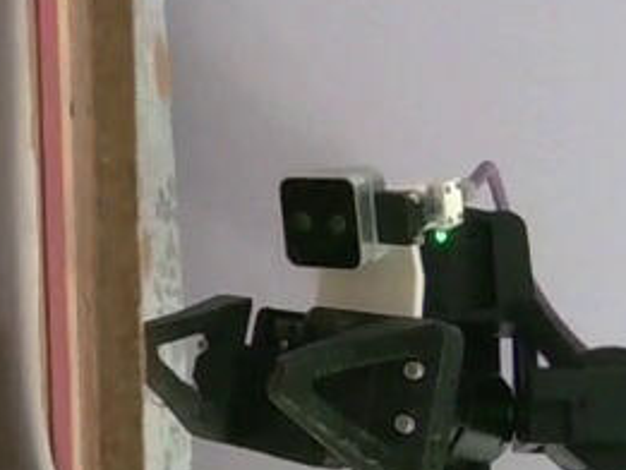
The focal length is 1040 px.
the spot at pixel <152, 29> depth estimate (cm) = 66.0
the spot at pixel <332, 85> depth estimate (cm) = 75.6
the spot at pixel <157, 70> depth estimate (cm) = 66.8
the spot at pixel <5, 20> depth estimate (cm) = 37.4
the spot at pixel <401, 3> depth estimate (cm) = 75.3
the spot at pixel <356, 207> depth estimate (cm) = 45.8
